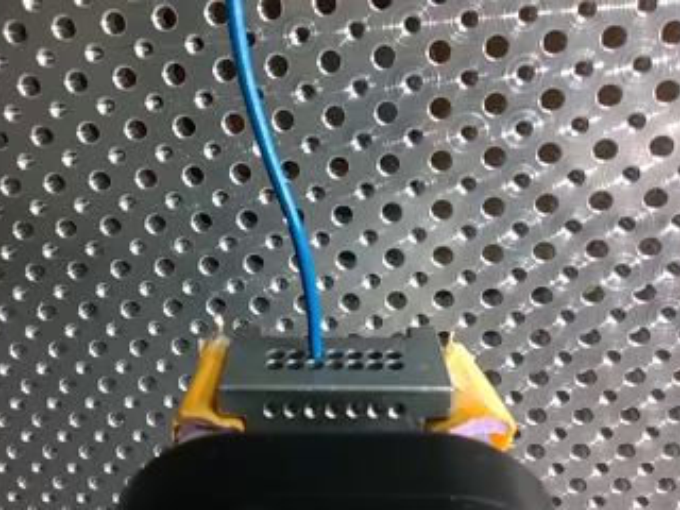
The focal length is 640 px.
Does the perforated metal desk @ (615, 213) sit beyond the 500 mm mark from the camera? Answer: no
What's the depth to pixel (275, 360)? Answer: 121 mm
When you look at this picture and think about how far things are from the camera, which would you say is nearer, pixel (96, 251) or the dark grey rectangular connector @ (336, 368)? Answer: the dark grey rectangular connector @ (336, 368)
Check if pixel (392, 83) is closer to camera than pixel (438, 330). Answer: yes
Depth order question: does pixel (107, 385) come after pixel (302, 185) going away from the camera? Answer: yes
